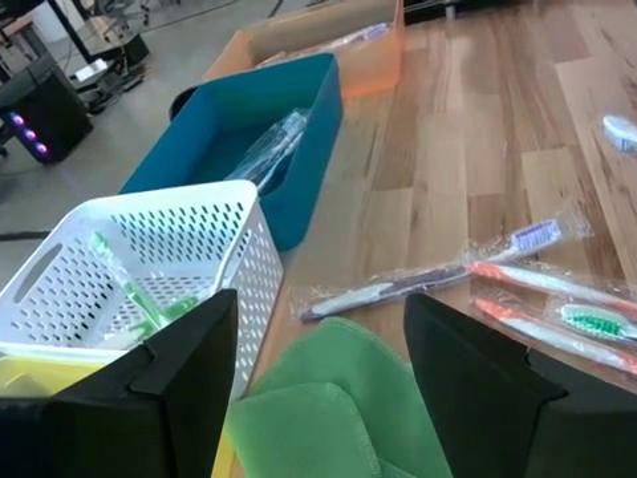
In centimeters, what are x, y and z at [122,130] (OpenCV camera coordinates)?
(-146.8, -81.0, 311.4)

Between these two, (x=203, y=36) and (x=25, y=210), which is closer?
(x=25, y=210)

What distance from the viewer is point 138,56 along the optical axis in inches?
167.48

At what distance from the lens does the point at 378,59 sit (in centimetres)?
51.6

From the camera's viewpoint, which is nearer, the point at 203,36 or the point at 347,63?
the point at 347,63

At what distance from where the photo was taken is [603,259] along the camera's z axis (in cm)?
28.3

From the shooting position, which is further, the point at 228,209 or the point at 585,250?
the point at 228,209

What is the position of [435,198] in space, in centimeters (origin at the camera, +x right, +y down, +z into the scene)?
(9.8, -3.4, 37.1)

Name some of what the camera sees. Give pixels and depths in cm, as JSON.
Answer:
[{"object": "white basket", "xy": [128, 278], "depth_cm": 34.9}]

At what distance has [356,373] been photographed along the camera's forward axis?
26.8 cm

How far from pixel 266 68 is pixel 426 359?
1.604 feet

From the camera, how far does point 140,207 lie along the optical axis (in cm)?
35.9

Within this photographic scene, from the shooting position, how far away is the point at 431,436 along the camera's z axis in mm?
234

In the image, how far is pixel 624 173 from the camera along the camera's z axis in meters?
0.329

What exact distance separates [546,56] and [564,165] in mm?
192

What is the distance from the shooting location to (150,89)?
3602 mm

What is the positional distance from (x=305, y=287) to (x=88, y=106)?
391.7 cm

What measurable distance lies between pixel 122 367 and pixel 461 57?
563 millimetres
